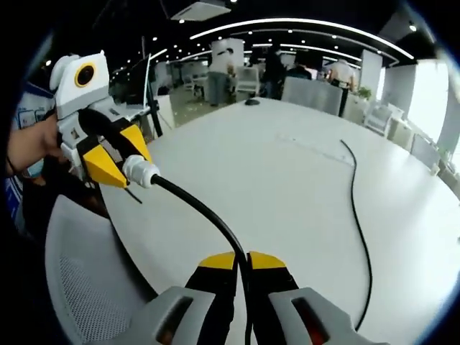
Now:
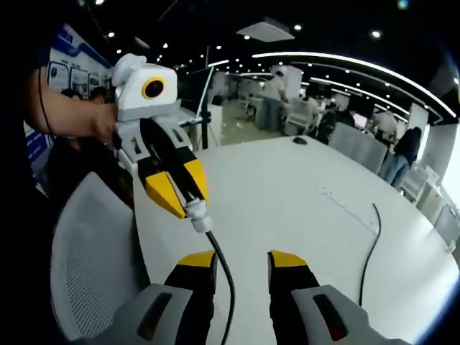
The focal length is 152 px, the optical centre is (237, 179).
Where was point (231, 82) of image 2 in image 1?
[173, 70]
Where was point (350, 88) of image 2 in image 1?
[295, 46]
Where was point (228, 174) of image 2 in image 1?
[187, 150]
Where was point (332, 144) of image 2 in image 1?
[285, 98]
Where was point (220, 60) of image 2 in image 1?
[158, 51]
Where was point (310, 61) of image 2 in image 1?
[250, 29]
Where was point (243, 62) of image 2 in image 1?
[181, 47]
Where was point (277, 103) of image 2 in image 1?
[222, 76]
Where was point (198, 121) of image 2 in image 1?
[147, 112]
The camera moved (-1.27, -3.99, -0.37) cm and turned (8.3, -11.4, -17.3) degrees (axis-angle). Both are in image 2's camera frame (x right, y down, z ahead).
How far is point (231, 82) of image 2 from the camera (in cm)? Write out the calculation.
Same point in image 1: (173, 70)
Lens distortion: too large to triangulate
Estimated depth: about 496.5 cm
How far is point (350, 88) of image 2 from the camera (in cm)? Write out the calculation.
Same point in image 1: (295, 46)
Lens distortion: too large to triangulate
Estimated depth: about 356.1 cm
